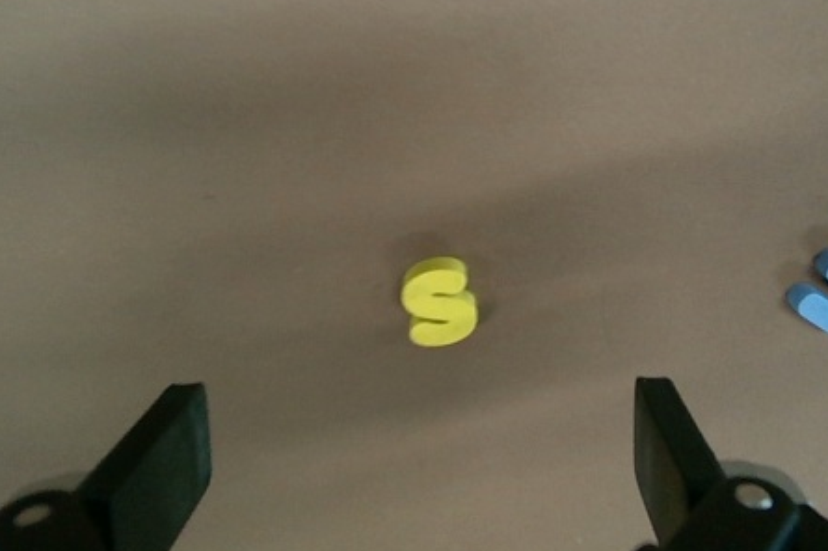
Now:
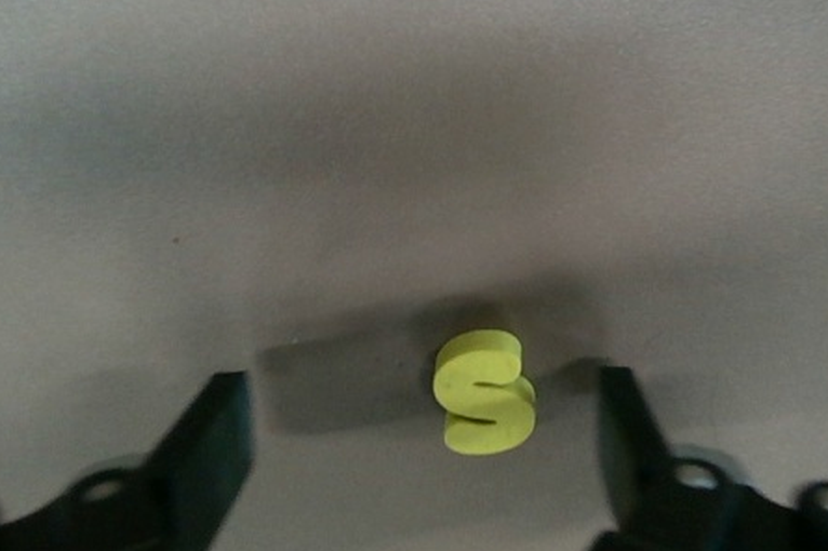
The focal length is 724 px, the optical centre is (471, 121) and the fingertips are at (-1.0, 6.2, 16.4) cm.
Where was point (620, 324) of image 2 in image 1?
[538, 247]
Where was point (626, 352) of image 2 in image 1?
[542, 267]
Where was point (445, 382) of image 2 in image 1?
[411, 294]
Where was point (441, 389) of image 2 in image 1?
[407, 299]
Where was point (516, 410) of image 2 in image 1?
[463, 312]
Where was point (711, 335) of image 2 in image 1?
[602, 255]
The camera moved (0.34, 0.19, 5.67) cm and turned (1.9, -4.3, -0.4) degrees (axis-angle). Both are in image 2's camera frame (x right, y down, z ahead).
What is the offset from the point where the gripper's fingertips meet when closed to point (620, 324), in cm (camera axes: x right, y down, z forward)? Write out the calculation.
Match in image 1: (538, 247)
Lens distortion: small
With the camera's turn undone = (538, 247) rotated by (-1.9, 4.3, 0.4) degrees = (593, 274)
Shift in y = 274 - 324 = -50 px
Pixels from centre = 274 - 121 = 153 px
Depth = (focal length × move down - pixels from centre × move ahead) / shift = (724 × 0.19 - 153 × 5.67) / (-50) = (137.56 - 867.51) / (-50) = -729.95 / (-50) = 14.6 cm
Right of the camera = (x - centre x) × depth / focal length = (620 - 471) × 14.6 / 724 = 3.0 cm
Down from the camera = (y - centre y) × depth / focal length = (324 - 121) × 14.6 / 724 = 4.1 cm
Offset = (right, down, depth) - fingertips = (3.0, 4.1, 14.6) - (-1.0, 6.2, 16.4) = (4.0, -2.1, -1.8) cm
Between the fingers? no
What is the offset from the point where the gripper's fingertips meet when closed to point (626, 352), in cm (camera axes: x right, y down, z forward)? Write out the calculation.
Match in image 1: (542, 267)
Lens distortion: small
With the camera's turn undone = (542, 267) rotated by (-1.9, 4.3, 0.4) degrees = (597, 295)
Shift in y = 295 - 352 = -57 px
Pixels from centre = 295 - 121 = 174 px
Depth = (focal length × move down - pixels from centre × move ahead) / shift = (724 × 0.19 - 174 × 5.67) / (-57) = (137.56 - 986.58) / (-57) = -849.02 / (-57) = 14.9 cm
Right of the camera = (x - centre x) × depth / focal length = (626 - 471) × 14.9 / 724 = 3.2 cm
Down from the camera = (y - centre y) × depth / focal length = (352 - 121) × 14.9 / 724 = 4.8 cm
Offset = (right, down, depth) - fingertips = (3.2, 4.8, 14.9) - (-1.0, 6.2, 16.4) = (4.2, -1.4, -1.5) cm
Between the fingers? maybe
